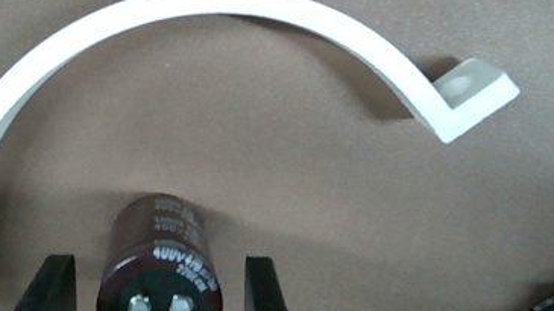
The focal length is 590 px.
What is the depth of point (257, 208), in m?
0.183
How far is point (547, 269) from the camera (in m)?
0.193
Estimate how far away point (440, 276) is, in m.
0.190
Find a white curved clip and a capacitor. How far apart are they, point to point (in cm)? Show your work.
White curved clip: at (158, 8), depth ≈ 15.0 cm
Capacitor: at (157, 278), depth ≈ 13.6 cm
Offset in the image plane ≈ 6.5 cm
Depth offset = 15.0 − 13.6 = 1.4 cm
Straight-line distance = √(offset in the image plane² + depth offset²) = √(6.5² + 1.4²) = 6.6 cm
